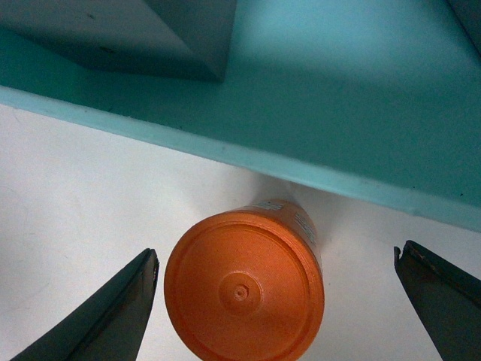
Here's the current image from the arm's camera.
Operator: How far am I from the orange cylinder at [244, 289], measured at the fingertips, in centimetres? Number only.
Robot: 1.8
